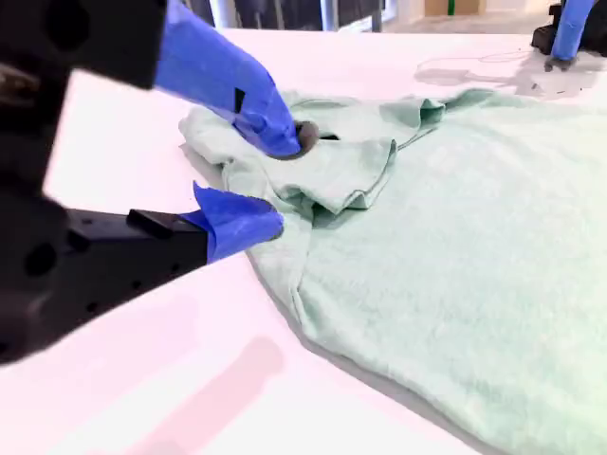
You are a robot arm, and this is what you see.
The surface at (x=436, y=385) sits 4.4 inches from the camera.
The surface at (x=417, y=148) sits 9.7 inches from the camera.
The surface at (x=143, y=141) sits 11.8 inches from the camera.
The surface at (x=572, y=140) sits 9.4 inches from the camera.
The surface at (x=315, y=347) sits 5.1 inches from the camera.
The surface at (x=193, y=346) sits 5.3 inches from the camera.
